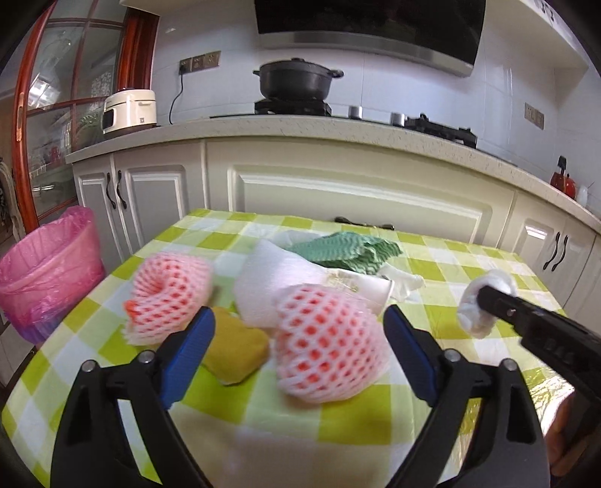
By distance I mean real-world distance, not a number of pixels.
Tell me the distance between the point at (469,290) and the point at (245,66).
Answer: around 115.2 cm
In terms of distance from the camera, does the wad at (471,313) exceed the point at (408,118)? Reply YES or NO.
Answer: NO
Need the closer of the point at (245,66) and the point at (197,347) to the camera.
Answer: the point at (197,347)
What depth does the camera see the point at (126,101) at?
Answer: around 62.1 cm
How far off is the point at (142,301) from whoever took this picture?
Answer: around 15.8 cm
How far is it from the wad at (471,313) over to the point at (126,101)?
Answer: around 119.8 cm
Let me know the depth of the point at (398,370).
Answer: around 17.5 cm
